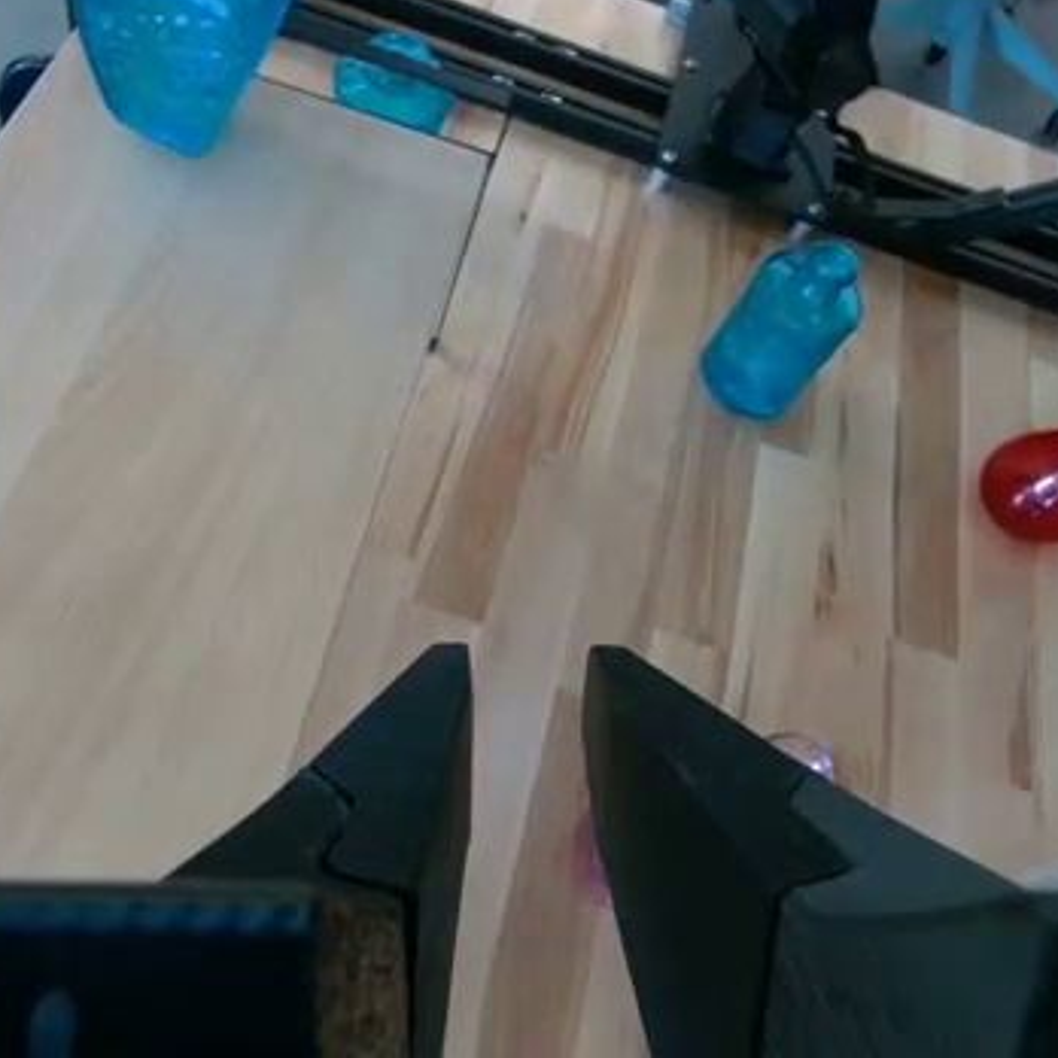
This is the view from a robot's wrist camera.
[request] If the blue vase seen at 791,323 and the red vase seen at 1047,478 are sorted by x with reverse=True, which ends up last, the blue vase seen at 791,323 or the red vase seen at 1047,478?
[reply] the blue vase
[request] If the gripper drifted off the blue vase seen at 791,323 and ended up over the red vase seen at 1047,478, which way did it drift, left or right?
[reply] right
